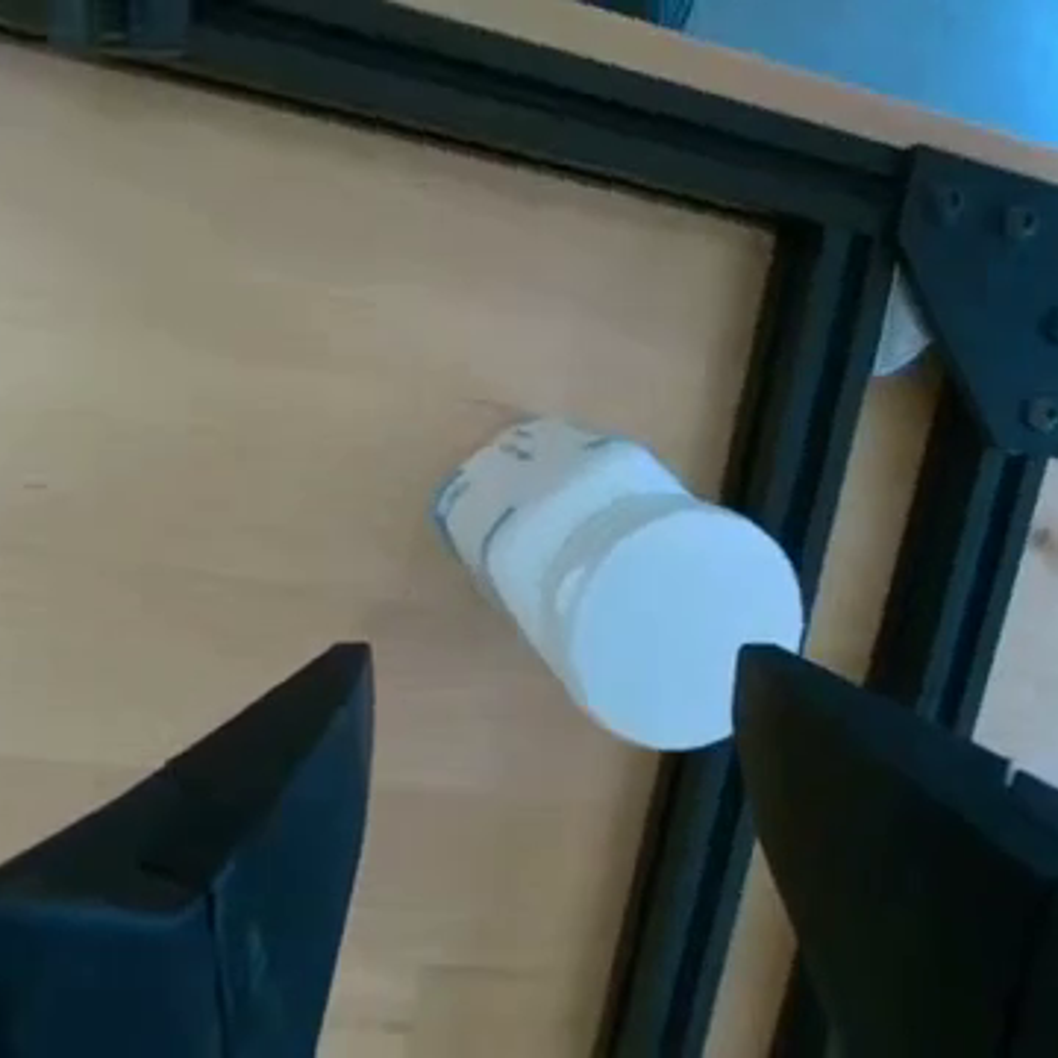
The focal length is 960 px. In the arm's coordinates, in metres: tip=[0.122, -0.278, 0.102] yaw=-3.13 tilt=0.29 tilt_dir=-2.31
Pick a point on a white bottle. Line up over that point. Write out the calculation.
White bottle: pixel (603, 574)
Spot straight below the gripper: (416, 536)
Gap right in the picture ≈ 0.017 m
Gap up in the picture ≈ 0.006 m (measured in the arm's xy plane; from this camera angle, the point appears below the landing spot)
Picture right, in the arm's axes = (cos(yaw), sin(yaw)) = (cos(-3.13), sin(-3.13)) = (-1.000, -0.012)
Picture up, in the arm's axes = (-sin(yaw), cos(yaw)) = (0.012, -1.000)
Move = gap right × picture right + gap up × picture up = 0.017 × (-1.000, -0.012) + 0.006 × (0.012, -1.000) = (-0.017, -0.006) m
New position = tip + move = (0.122, -0.278) + (-0.017, -0.006) = (0.105, -0.284) m
Distance to move = √((-0.017)² + (-0.006)²) = 0.018 m
Already lined up (within 0.02 m)? 0.018 < 0.02, so yes
